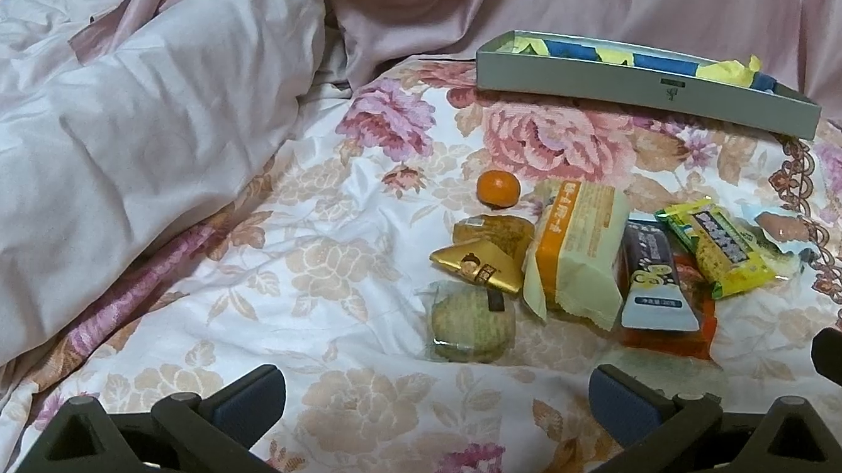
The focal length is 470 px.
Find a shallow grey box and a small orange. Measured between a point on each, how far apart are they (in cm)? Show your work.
Shallow grey box: at (783, 111), depth ≈ 33.7 cm
Small orange: at (499, 190), depth ≈ 38.6 cm
Gap across the image ≈ 28.4 cm
Depth gap = 38.6 - 33.7 = 4.9 cm
Total distance = √(gap across the image² + depth gap²) = √(28.4² + 4.9²) = 28.8 cm
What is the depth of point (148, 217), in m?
0.277
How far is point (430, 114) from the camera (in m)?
0.460
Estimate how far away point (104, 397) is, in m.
0.215
